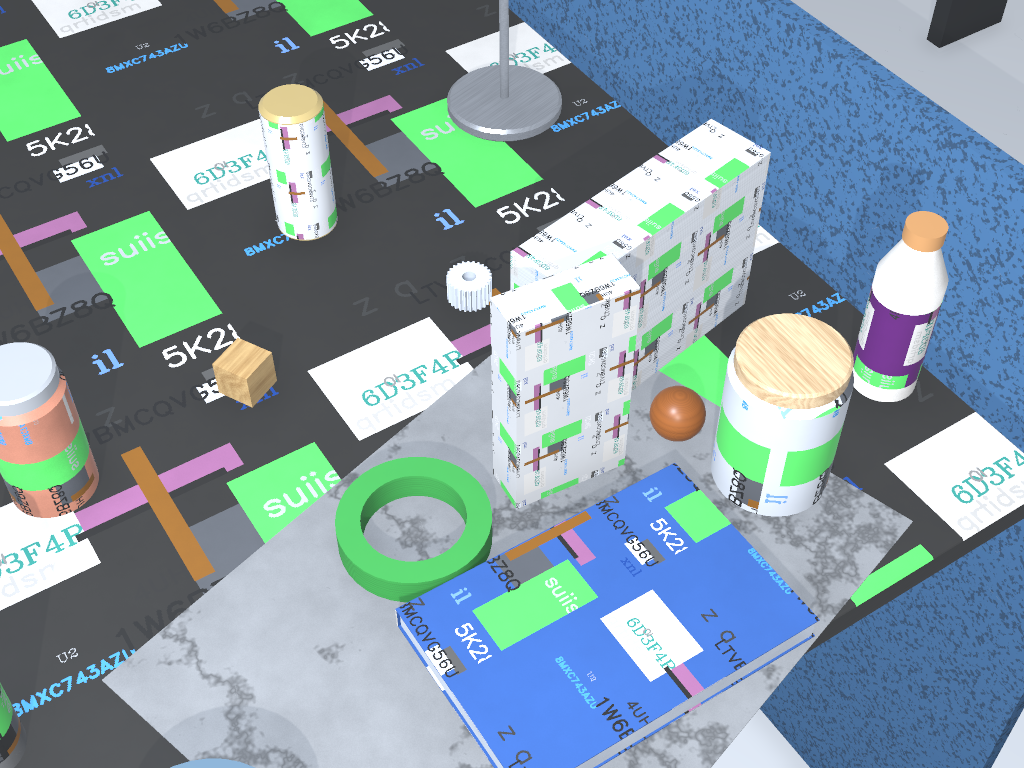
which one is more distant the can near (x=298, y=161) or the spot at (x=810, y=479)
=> can near (x=298, y=161)
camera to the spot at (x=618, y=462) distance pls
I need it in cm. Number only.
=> 103.9
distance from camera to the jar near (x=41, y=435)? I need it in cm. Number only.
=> 94.5
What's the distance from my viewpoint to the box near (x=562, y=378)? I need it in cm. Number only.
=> 93.4
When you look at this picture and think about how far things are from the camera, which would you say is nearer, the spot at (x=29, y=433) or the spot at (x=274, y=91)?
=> spot at (x=29, y=433)
